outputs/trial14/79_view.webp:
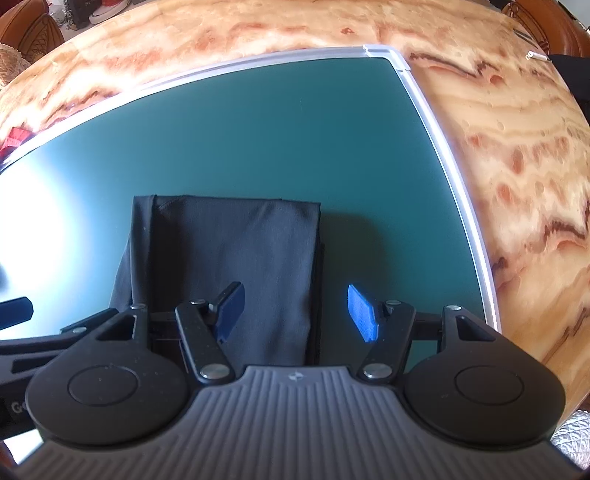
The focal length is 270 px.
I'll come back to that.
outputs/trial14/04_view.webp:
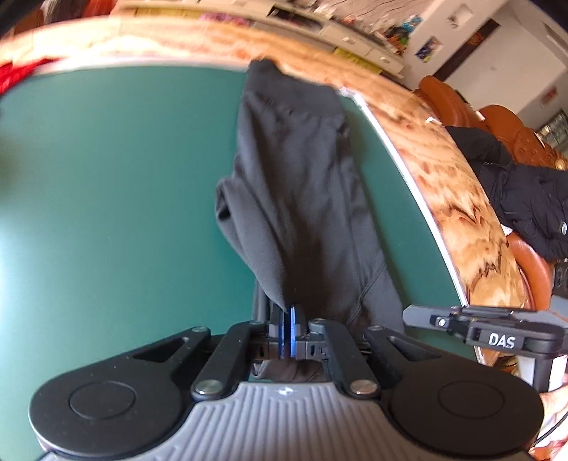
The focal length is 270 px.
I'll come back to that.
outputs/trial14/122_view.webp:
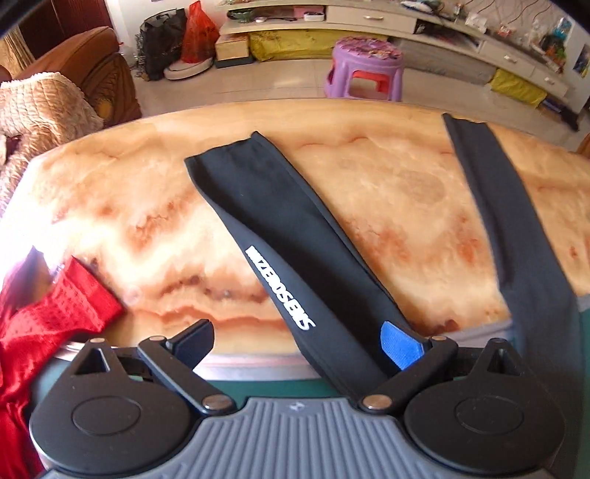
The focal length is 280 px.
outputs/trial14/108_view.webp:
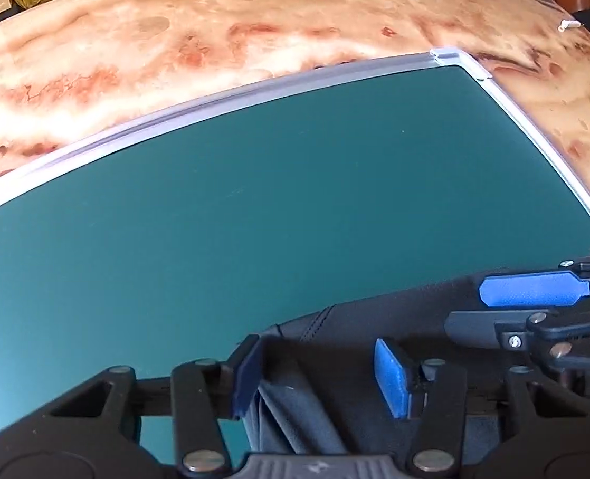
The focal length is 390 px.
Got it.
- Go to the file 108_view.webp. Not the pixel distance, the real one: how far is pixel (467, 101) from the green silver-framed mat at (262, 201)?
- 19.7 centimetres
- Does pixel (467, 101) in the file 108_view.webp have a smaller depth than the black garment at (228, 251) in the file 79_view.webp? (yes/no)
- no
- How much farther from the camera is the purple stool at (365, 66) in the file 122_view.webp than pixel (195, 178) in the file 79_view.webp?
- 51.4 centimetres
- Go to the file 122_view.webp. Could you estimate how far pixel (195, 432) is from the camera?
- 4.6 centimetres
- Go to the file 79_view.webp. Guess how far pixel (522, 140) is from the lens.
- 27.3 centimetres
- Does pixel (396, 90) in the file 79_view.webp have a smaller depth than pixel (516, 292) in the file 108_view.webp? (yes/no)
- no
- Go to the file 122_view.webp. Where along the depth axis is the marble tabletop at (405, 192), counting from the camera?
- 23.0 centimetres
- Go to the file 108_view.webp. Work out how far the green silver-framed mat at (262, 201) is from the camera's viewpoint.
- 20.4 centimetres
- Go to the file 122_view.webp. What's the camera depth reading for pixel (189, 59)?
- 110.5 centimetres
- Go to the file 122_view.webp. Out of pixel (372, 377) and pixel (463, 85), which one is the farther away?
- pixel (463, 85)
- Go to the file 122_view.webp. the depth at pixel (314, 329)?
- 16.4 centimetres
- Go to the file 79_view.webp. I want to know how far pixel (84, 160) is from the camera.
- 22.1 centimetres
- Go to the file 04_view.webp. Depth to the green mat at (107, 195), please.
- 17.4 centimetres
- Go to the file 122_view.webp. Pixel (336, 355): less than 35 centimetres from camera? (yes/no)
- yes
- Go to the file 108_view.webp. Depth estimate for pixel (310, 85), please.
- 25.6 centimetres
